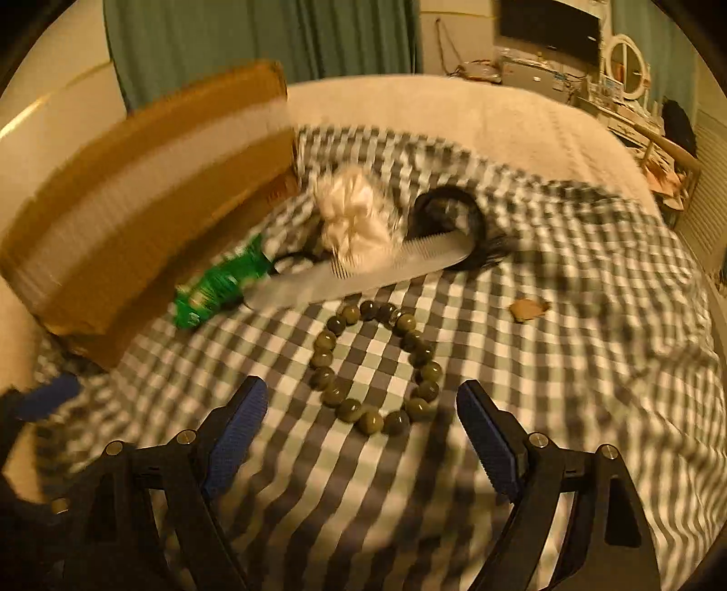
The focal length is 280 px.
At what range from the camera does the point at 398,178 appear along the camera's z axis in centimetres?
24.6

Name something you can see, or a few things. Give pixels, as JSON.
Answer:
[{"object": "bead bracelet", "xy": [375, 366]}]

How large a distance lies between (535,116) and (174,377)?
19.07 inches

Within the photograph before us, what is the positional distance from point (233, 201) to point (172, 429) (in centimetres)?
17.5

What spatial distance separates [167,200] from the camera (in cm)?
14.1

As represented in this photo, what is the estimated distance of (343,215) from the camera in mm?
195

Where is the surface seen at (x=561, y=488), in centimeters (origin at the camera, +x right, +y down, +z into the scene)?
(6.0, 5.5, 5.4)

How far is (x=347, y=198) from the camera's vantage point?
19.1 centimetres

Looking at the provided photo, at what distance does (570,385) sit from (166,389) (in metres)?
0.26

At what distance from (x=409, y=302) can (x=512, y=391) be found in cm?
8.9

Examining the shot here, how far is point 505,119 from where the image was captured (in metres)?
0.27

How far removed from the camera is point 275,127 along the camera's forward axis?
0.20m

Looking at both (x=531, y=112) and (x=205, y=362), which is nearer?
(x=205, y=362)

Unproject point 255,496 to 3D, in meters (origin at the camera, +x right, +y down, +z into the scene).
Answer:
(-0.053, 0.094, 0.105)

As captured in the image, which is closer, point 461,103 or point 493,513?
point 493,513

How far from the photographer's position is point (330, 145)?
291 millimetres

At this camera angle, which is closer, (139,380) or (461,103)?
(139,380)

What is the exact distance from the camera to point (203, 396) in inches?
5.68
